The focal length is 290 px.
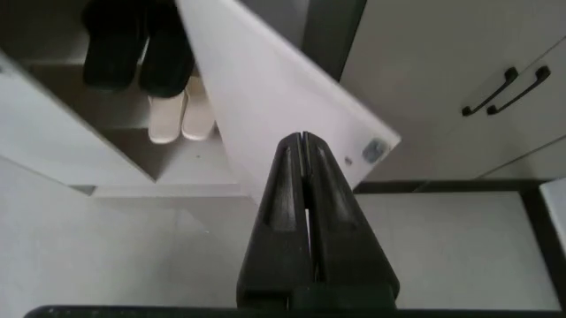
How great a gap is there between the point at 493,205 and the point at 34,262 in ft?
5.58

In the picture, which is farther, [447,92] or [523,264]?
[523,264]

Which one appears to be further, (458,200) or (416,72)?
(458,200)

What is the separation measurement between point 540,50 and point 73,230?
136.5cm

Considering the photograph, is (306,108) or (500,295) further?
(500,295)

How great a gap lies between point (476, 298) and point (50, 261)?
1493 millimetres

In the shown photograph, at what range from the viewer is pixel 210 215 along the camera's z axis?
108.6 centimetres

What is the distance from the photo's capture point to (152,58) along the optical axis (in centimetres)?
51.4

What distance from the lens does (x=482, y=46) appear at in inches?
16.87

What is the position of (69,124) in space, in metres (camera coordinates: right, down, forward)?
(-0.425, -0.067, 0.577)

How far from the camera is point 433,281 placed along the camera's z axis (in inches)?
40.82

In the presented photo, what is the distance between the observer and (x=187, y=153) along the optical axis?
3.242 ft

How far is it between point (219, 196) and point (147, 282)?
0.38 m

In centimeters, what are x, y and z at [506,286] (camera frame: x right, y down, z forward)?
(79.7, 46.2, 104.0)

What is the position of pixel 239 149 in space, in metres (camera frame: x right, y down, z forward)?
(-0.094, -0.017, 0.627)

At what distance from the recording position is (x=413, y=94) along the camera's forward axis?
53.6 cm

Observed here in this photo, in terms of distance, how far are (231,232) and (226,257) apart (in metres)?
0.09

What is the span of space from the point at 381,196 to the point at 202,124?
743 millimetres

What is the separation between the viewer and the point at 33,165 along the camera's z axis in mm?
761

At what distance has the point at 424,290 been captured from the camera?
1025mm

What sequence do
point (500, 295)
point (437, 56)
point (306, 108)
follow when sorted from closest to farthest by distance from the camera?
point (306, 108), point (437, 56), point (500, 295)

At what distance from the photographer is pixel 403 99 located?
550mm

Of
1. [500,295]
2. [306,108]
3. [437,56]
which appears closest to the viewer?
[306,108]
